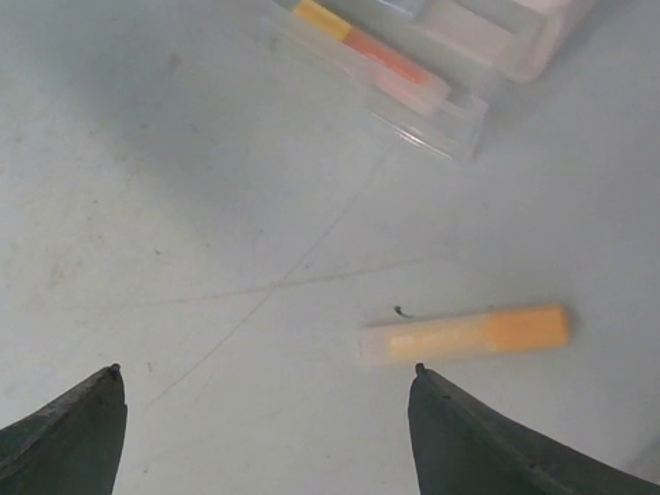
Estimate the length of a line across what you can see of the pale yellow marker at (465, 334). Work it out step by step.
True size ≈ 11.6 cm
Opposite edges: (359, 346), (569, 324)
Size in the image = √((569 - 359)² + (346 - 324)²) = 211 px
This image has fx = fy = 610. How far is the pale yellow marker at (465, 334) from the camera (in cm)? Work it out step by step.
Distance = focal length × true size / size in the image = 610 × 11.6 / 211 = 33.5 cm
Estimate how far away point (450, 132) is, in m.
0.38
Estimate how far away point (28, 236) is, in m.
0.42
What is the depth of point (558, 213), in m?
0.36
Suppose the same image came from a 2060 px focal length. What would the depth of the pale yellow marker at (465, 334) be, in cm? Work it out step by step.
Distance = focal length × true size / size in the image = 2060 × 11.6 / 211 = 113.3 cm
